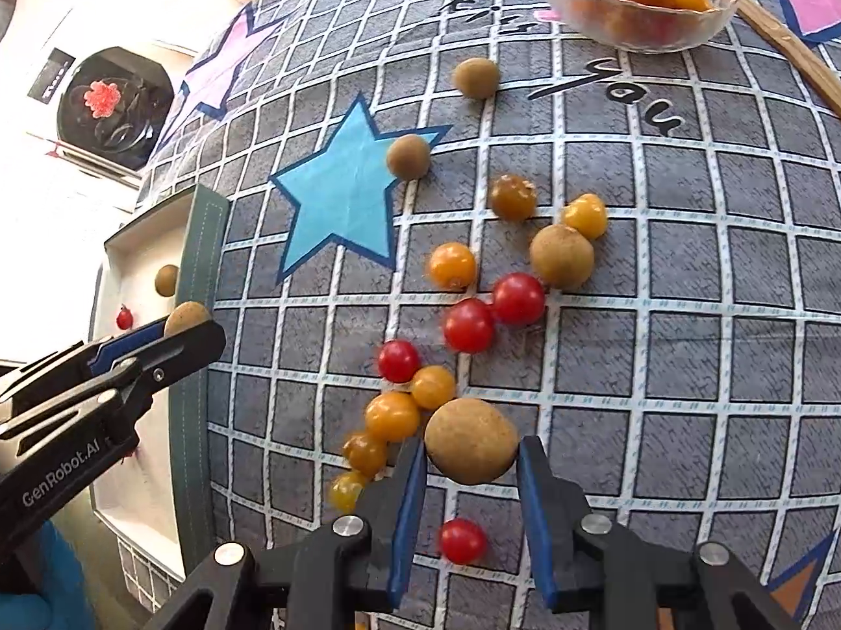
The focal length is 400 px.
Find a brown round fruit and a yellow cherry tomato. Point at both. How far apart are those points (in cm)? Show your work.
Brown round fruit: at (470, 441), depth ≈ 11.3 cm
Yellow cherry tomato: at (390, 415), depth ≈ 17.4 cm
Offset across the image ≈ 3.5 cm
Depth offset = 17.4 - 11.3 = 6.1 cm
Distance = sqrt(offset across the image^2 + depth offset^2) = sqrt(3.5^2 + 6.1^2) = 7.0 cm
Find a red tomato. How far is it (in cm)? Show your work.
Location: (517, 303)
Edge pixels: (492, 298), (544, 298)
Apparent span = 544 - 492 = 52 px
Physical span ≈ 2.1 cm
Depth = focal length * physical span / apparent span = 400 * 2.1 / 52 = 16.2 cm
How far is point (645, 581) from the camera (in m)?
0.058
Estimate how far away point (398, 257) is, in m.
0.202
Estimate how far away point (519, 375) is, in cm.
17.6
